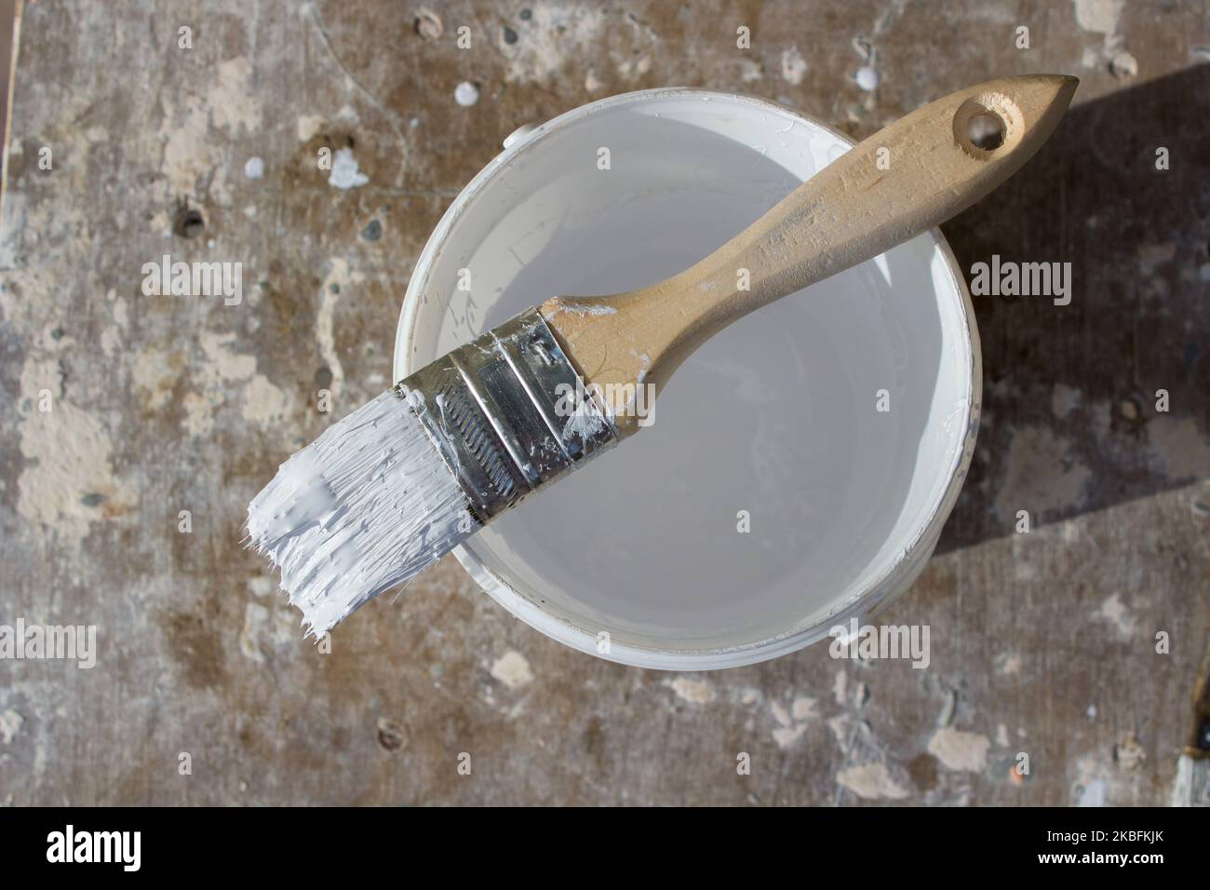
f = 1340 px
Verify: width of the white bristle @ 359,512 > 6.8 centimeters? No.
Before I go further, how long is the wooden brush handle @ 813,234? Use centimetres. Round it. 14 centimeters.
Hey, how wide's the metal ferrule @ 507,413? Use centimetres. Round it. 5 centimeters.
